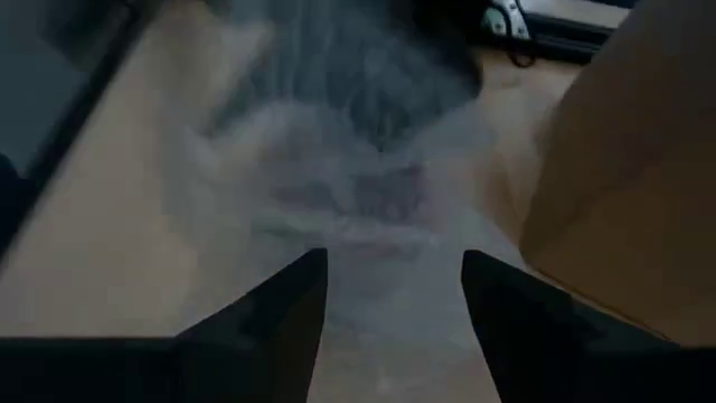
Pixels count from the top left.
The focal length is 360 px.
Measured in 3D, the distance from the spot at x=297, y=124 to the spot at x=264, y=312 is 29 cm.
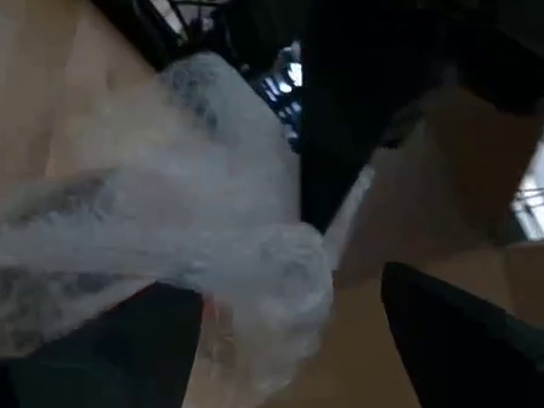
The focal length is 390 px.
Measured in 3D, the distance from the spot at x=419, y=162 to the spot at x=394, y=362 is 18 cm.
